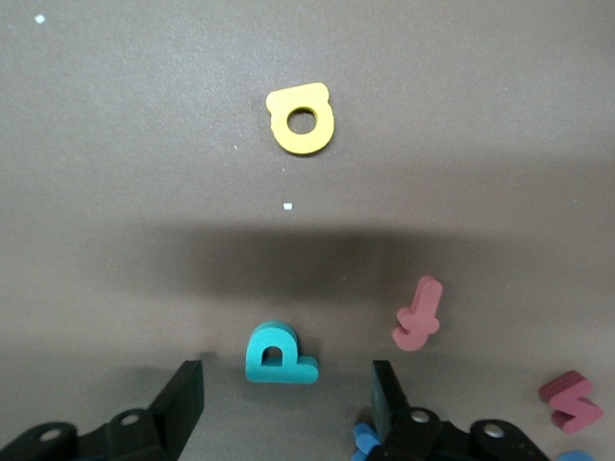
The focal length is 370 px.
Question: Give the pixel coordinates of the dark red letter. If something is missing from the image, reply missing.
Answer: (x=571, y=400)

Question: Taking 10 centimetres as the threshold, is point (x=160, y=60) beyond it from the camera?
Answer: yes

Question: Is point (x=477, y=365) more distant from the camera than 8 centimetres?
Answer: yes

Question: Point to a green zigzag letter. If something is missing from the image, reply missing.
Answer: missing

